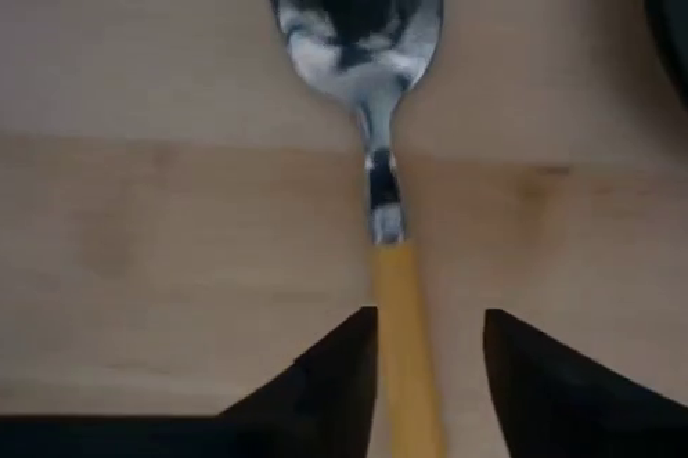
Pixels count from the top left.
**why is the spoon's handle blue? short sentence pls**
The handle isn't blue, it's yellow-orange.

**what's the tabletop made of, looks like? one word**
Wood

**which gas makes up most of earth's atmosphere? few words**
Nitrogen, about 78%

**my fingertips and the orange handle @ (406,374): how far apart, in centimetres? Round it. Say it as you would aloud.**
five centimetres

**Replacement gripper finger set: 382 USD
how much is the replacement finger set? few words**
382 USD

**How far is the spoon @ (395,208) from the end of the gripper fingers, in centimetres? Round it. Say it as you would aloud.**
four centimetres

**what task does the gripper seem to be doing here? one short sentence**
It seems to be lining up to grasp the spoon by its handle.

